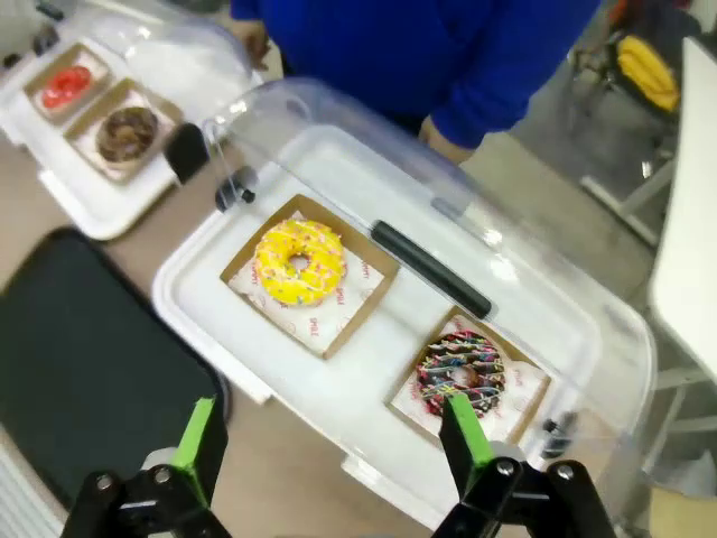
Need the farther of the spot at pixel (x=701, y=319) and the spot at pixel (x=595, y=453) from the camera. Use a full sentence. Given the spot at pixel (x=701, y=319) and the spot at pixel (x=595, y=453), the farther one from the lens is the spot at pixel (x=701, y=319).
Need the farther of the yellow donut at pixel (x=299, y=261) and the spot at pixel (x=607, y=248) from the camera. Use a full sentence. Given the yellow donut at pixel (x=299, y=261) and the spot at pixel (x=607, y=248), the farther one from the lens is the spot at pixel (x=607, y=248).
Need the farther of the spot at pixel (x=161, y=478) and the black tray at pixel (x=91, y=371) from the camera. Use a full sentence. Given the spot at pixel (x=161, y=478) and the black tray at pixel (x=91, y=371), the farther one from the lens is the black tray at pixel (x=91, y=371).
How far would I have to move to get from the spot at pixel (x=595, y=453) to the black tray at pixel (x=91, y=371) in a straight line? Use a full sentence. The Euclidean distance from the spot at pixel (x=595, y=453) to the black tray at pixel (x=91, y=371) measures 22.9 inches.
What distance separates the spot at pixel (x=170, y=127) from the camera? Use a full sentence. In camera coordinates, the spot at pixel (x=170, y=127) has a depth of 18.2 inches.
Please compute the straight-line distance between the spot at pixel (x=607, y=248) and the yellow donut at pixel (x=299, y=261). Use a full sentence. The distance from the spot at pixel (x=607, y=248) to the yellow donut at pixel (x=299, y=261) is 61.0 inches.
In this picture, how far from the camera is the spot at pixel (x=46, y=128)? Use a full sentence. The spot at pixel (x=46, y=128) has a depth from the camera of 18.5 inches.
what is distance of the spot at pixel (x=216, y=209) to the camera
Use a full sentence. The spot at pixel (x=216, y=209) is at a depth of 18.2 inches.
